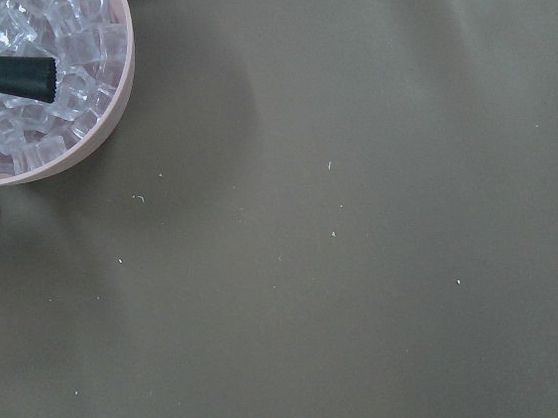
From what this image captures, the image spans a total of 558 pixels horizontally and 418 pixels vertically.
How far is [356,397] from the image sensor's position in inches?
15.05

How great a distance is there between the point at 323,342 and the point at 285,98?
0.212 m

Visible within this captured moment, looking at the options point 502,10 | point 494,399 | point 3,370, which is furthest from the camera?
point 502,10

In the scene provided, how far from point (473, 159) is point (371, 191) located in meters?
0.096

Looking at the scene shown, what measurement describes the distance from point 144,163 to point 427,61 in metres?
0.269

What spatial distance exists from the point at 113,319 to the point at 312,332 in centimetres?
16.4

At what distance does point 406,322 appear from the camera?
392 millimetres

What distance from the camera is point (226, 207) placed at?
0.393 metres

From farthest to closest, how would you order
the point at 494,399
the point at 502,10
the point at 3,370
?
the point at 502,10 > the point at 494,399 > the point at 3,370

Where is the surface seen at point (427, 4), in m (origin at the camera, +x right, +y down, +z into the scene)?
(0.137, -0.189, 0.426)

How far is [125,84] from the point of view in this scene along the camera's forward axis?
12.19 inches

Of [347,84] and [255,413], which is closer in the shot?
[255,413]

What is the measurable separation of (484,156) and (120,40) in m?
0.320

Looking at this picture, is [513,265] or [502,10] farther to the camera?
[502,10]

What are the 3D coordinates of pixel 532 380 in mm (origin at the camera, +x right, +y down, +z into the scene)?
(212, 144, 394)

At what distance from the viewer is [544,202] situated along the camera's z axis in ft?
1.351

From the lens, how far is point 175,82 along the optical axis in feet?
1.319

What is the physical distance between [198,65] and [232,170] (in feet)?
0.326

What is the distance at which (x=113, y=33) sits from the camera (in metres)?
0.343

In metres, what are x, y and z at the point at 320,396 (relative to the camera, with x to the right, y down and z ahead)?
(0.034, 0.153, 0.380)

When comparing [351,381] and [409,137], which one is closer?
[351,381]

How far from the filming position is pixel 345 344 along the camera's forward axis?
38.7 centimetres

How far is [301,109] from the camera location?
16.02 inches
